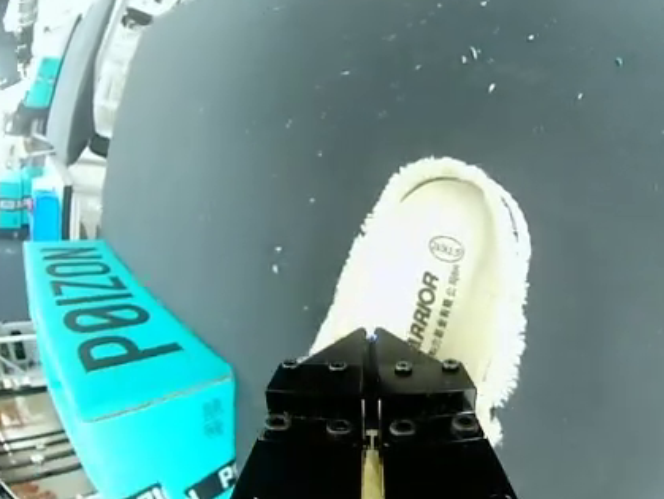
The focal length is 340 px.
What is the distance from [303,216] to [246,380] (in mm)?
161

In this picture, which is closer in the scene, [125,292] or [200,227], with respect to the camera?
[200,227]

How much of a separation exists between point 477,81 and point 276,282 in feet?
0.62

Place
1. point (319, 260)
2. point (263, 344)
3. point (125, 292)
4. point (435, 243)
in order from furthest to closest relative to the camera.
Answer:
point (125, 292) > point (263, 344) > point (319, 260) > point (435, 243)

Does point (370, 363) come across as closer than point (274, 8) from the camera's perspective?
Yes

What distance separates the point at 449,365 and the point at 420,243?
0.191 ft

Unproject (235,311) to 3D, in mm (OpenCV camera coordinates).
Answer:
(-83, 54, 276)

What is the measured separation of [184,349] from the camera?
0.958 ft

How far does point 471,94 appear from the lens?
15.6cm

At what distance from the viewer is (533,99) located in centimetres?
13.8

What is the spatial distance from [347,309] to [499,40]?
16.4 cm

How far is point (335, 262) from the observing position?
214 millimetres

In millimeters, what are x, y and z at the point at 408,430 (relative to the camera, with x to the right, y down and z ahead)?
(17, 44, 70)

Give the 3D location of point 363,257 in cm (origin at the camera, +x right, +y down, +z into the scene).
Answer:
(1.3, 0.3, 13.8)

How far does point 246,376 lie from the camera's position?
10.94 inches

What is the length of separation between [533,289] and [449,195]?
0.237ft

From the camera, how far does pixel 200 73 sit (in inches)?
11.73

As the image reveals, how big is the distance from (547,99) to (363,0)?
5.73 inches

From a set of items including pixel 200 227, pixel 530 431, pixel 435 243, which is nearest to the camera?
pixel 435 243

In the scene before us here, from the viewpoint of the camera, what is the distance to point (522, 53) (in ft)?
0.45

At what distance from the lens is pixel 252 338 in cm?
26.6

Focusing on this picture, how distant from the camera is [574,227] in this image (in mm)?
134

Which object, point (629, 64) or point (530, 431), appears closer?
point (629, 64)
